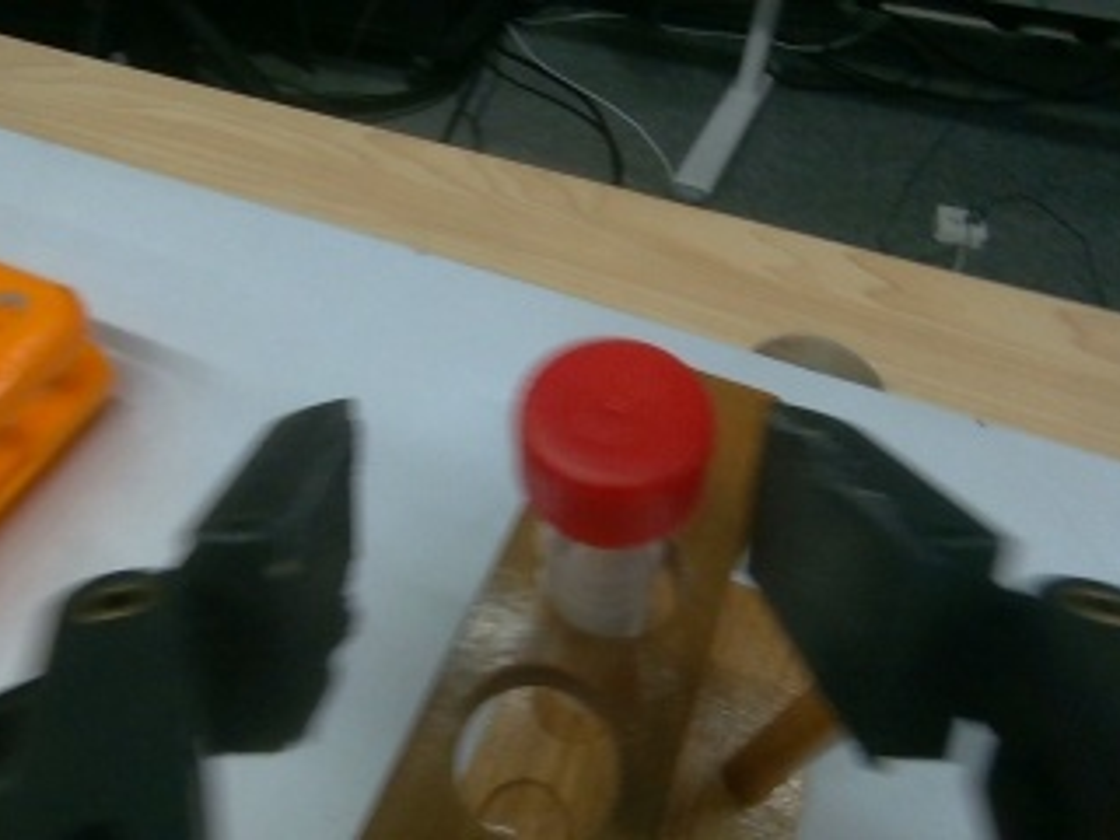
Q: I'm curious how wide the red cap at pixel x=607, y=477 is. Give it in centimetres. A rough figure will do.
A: Around 2 cm.
